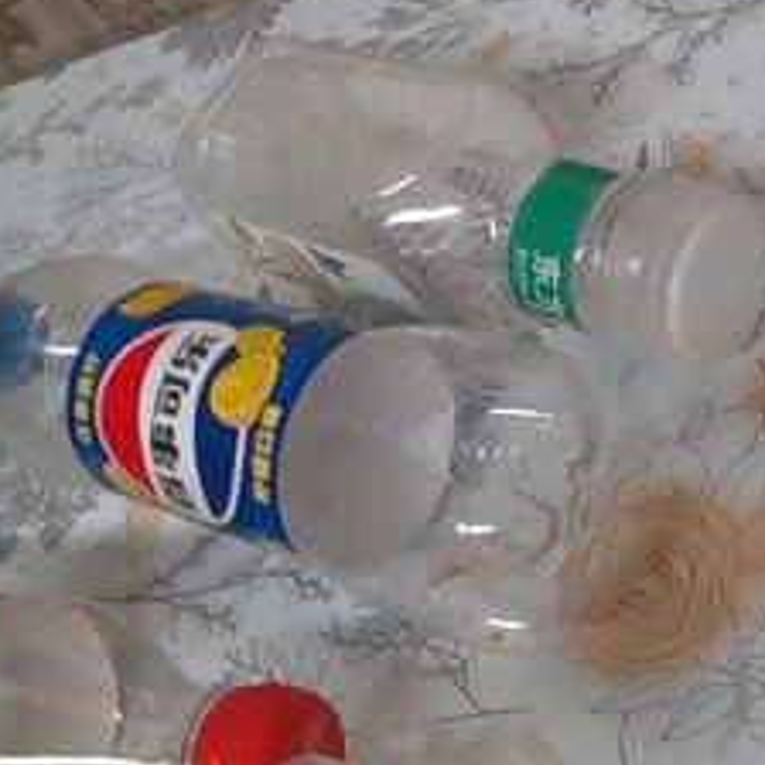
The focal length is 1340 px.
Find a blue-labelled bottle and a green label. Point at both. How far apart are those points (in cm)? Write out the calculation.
Blue-labelled bottle: pixel (445, 469), depth: about 25.9 cm
Green label: pixel (551, 220), depth: about 29.8 cm
Offset in the image plane: about 5.6 cm
Depth offset = 29.8 - 25.9 = 3.9 cm
Straight-line distance = sqrt(offset in the image plane^2 + depth offset^2) = sqrt(5.6^2 + 3.9^2) = 6.8 cm
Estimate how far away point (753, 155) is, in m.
0.351
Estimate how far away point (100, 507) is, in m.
0.379
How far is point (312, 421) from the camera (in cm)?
27.6
